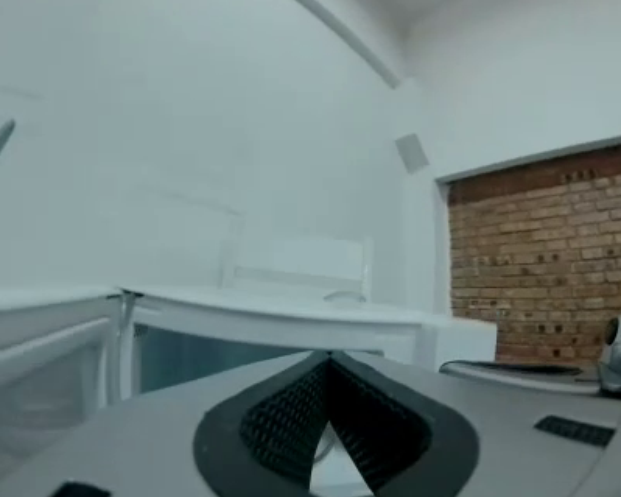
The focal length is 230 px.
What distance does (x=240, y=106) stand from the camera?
69.5cm

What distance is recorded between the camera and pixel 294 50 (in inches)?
33.98

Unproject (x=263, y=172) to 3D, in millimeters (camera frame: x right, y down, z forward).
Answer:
(-154, -248, 739)

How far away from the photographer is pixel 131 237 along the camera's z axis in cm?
49.1

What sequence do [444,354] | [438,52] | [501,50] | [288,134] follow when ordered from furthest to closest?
[438,52], [501,50], [288,134], [444,354]

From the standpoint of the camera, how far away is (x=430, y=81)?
1370mm

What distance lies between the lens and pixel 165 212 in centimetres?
54.7

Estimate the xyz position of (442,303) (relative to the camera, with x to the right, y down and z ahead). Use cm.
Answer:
(74.8, 31.8, 121.0)

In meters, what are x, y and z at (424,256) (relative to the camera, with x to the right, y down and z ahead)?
(0.633, 0.047, 1.228)

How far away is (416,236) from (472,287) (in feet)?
1.473

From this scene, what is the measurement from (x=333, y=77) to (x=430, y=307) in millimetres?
1307

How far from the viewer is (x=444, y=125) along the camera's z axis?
1.264m

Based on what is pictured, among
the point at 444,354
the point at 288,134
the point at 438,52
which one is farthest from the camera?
the point at 438,52

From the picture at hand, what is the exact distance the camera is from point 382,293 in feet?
3.565

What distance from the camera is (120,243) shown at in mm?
475

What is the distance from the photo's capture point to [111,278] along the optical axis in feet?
1.497

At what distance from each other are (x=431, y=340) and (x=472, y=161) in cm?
134.1

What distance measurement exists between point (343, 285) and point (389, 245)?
69.3cm

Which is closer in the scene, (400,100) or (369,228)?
(369,228)

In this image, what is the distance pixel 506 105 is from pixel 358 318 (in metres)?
1.613

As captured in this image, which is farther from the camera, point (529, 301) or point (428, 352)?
point (529, 301)

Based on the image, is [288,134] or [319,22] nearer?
[288,134]

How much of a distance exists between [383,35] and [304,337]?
215.9cm
